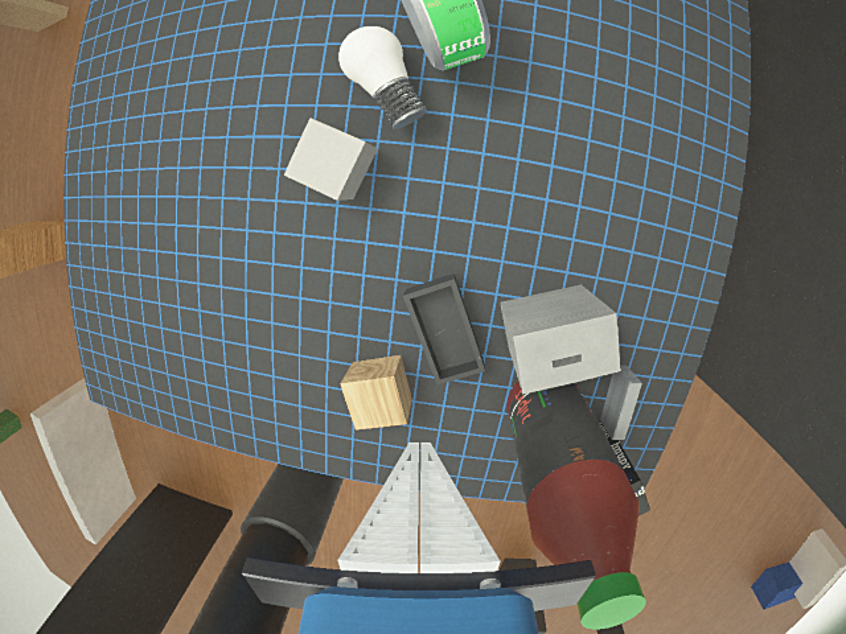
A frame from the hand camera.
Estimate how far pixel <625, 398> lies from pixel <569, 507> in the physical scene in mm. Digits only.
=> 131
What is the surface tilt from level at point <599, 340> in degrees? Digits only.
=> 0
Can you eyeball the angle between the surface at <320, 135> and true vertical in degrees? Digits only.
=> 90
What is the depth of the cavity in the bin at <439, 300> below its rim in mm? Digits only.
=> 16
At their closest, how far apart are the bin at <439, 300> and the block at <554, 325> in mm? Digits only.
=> 21
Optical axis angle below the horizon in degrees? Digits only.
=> 71
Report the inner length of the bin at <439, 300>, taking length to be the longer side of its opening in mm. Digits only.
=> 64
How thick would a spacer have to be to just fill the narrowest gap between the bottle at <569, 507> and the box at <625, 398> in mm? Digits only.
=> 23
